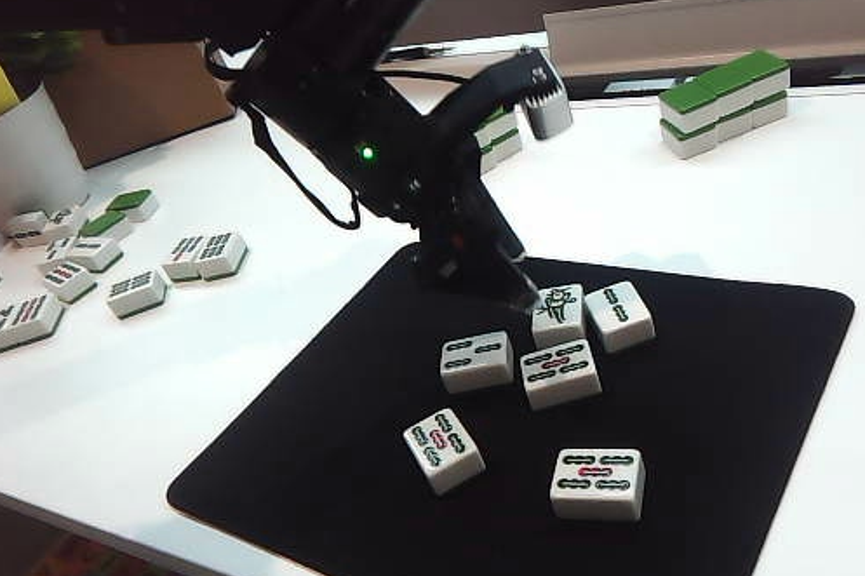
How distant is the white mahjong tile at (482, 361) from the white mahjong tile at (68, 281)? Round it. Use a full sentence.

Taking depth into account, the white mahjong tile at (68, 281) and the white mahjong tile at (482, 361) are 49 centimeters apart.

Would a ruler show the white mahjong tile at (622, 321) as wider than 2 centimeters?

Yep

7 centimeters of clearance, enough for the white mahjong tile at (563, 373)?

Yep

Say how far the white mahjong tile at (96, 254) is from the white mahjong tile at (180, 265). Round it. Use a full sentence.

The white mahjong tile at (96, 254) and the white mahjong tile at (180, 265) sit about 13 centimeters from each other.

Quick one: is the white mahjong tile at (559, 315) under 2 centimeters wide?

Nope

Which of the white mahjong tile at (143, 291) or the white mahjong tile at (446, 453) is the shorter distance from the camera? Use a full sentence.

The white mahjong tile at (143, 291) and the white mahjong tile at (446, 453) differ in depth, and the closer of them is the white mahjong tile at (446, 453).

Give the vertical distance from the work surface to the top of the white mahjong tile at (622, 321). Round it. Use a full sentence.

The top of the white mahjong tile at (622, 321) is 3 centimeters above the work surface.

